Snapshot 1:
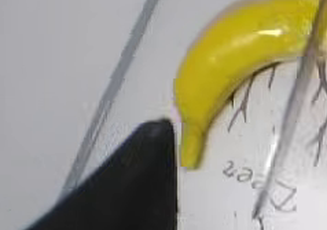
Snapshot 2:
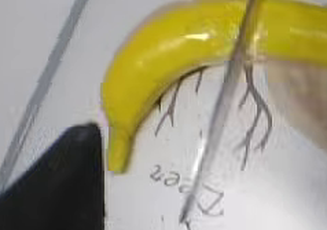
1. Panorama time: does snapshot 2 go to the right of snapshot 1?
Yes
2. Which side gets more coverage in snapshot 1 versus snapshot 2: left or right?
Left
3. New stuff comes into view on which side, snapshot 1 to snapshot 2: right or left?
Right
